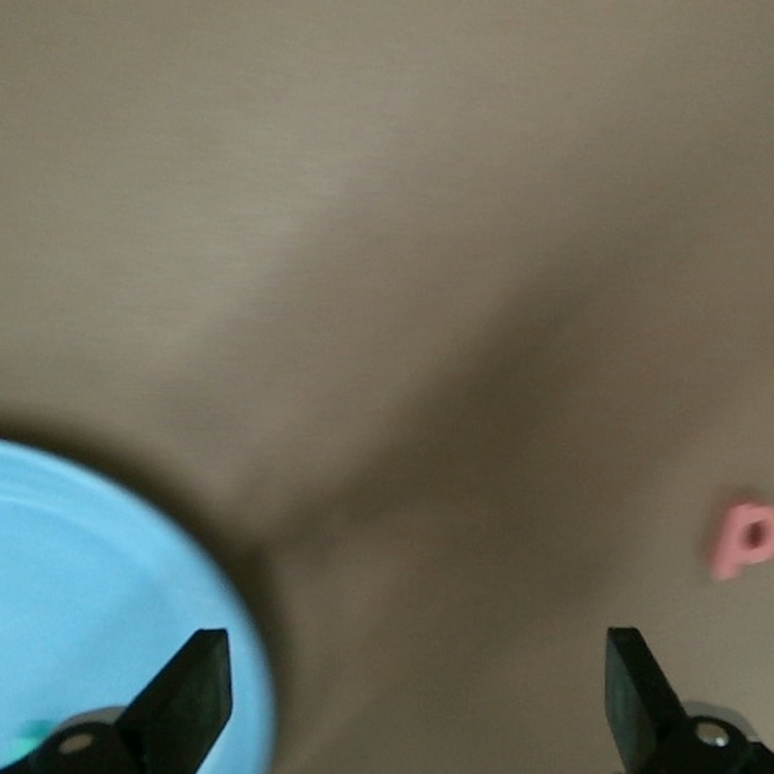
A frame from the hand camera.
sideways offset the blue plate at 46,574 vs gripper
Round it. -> 0.13 m left, roughly.
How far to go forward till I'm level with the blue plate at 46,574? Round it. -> 0.04 m in the pointing direction.
